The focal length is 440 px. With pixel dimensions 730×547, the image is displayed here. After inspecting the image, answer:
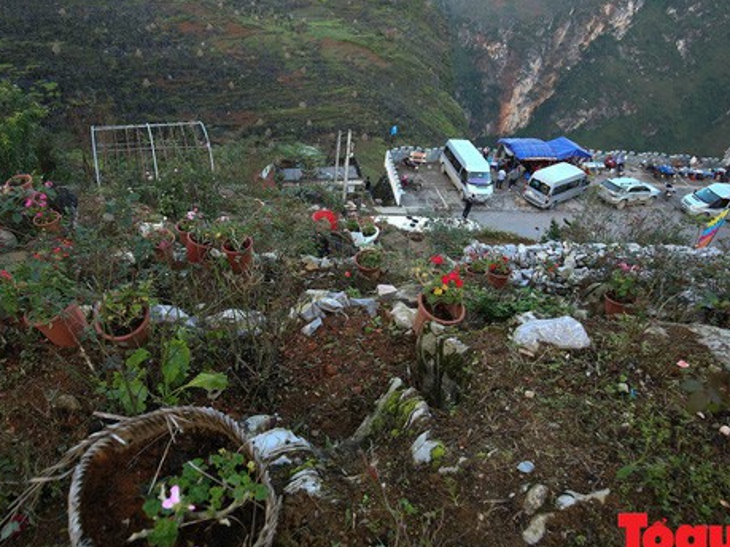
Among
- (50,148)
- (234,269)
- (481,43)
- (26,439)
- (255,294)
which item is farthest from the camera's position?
(481,43)

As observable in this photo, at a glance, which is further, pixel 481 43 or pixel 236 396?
pixel 481 43

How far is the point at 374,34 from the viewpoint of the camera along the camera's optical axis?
39.2 metres

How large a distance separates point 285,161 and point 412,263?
13.6 m

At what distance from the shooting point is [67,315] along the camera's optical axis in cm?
280

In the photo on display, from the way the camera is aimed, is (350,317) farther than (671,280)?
No

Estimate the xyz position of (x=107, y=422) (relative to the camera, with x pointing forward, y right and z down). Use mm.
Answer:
(2550, -1589, 912)

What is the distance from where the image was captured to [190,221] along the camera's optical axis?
4.95m

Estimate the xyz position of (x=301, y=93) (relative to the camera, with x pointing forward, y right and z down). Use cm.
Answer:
(2798, -431, -1189)

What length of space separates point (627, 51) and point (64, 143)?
62817mm

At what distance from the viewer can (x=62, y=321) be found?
2795 mm

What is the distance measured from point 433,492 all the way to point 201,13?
37612 millimetres

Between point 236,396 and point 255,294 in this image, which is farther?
point 255,294

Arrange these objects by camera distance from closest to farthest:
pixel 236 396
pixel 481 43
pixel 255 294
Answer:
pixel 236 396
pixel 255 294
pixel 481 43

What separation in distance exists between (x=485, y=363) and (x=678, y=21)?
67966 millimetres

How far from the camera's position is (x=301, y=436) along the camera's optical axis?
2.79 meters

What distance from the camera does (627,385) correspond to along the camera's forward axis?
2932mm

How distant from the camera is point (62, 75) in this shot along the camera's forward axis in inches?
763

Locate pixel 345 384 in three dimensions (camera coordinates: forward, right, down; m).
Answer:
(3.25, -0.16, 0.80)

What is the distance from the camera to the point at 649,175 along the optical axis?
828 inches

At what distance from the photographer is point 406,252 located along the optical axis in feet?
24.2

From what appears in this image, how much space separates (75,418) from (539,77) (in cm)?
6819

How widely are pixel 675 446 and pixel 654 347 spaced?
2.92ft
